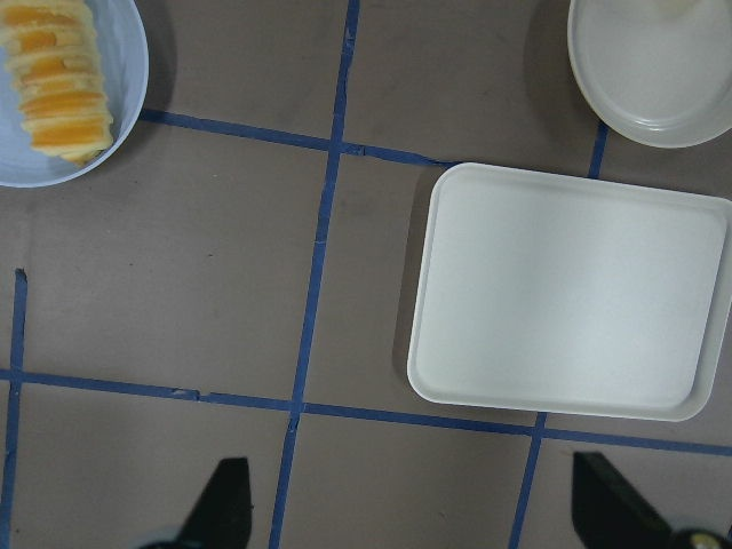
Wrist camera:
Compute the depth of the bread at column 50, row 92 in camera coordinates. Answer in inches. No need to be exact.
15 in.

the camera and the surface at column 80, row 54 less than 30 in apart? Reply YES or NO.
YES.

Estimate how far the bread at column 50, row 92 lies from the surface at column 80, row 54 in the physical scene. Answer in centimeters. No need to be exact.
4 cm.

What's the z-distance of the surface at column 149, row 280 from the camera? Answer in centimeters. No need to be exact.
46 cm.

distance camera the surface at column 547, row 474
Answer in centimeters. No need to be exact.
53 cm.

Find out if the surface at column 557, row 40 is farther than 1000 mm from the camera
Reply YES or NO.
NO.

